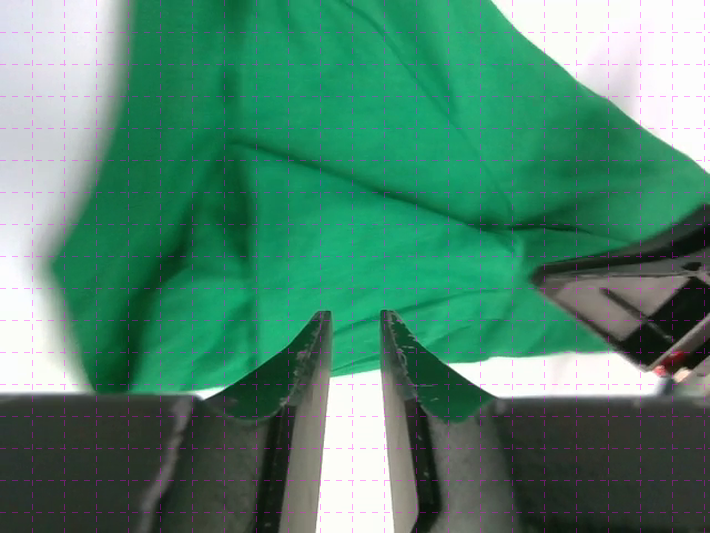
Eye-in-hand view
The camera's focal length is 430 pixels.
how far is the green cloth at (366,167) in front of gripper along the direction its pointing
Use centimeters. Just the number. 9.3
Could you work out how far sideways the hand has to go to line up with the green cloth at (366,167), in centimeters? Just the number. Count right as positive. 0.6
